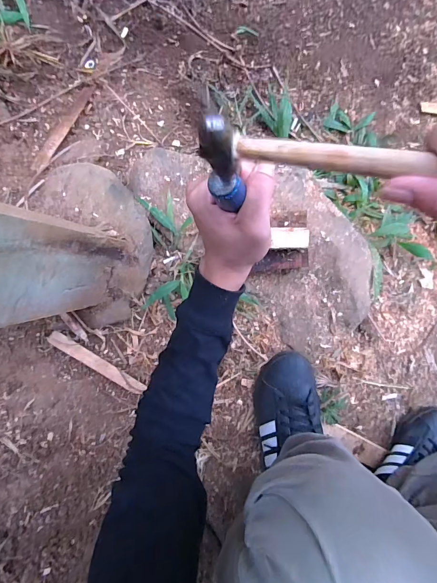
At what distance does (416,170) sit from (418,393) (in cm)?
65.5

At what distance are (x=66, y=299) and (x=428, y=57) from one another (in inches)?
39.17

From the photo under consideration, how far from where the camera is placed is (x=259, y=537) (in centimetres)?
19.3

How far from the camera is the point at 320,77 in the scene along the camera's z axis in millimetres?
729

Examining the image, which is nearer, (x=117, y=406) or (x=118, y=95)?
(x=117, y=406)

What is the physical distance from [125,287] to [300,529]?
0.384 metres

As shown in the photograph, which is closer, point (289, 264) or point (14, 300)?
point (14, 300)

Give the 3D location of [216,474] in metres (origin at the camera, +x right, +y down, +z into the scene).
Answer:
(-0.003, 0.316, 0.582)

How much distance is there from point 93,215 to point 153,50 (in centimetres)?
41.1

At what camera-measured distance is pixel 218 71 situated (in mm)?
676

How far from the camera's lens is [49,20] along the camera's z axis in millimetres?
620

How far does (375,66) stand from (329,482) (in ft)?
2.964

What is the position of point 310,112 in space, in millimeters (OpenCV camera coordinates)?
(199, -385, 729)

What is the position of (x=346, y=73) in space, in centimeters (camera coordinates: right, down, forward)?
(27.9, -47.6, 73.9)

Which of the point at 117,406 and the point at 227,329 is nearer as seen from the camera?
the point at 227,329

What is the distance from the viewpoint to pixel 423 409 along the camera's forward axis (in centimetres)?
64.1

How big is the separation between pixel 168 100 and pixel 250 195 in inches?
18.15

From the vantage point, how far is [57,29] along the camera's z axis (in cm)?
61.7

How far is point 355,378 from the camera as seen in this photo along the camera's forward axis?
0.623 meters

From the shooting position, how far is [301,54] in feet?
2.397

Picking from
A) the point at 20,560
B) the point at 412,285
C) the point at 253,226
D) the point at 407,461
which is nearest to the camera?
the point at 253,226

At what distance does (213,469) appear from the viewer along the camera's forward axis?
580 mm

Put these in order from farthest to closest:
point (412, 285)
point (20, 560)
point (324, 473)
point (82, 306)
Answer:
point (412, 285), point (20, 560), point (82, 306), point (324, 473)
